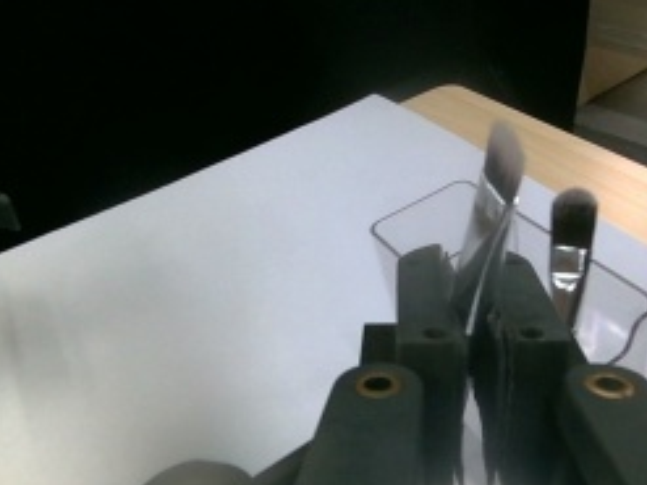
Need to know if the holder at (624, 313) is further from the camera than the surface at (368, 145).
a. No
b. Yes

a.

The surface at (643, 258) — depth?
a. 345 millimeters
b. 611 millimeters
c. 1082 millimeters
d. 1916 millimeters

a.

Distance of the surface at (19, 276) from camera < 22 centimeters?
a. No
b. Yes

a.

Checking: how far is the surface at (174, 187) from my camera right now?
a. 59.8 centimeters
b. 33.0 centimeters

a.

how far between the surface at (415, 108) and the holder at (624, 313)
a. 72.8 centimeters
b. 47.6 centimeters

b.

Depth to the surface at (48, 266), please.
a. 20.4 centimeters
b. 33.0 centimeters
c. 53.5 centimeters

c.

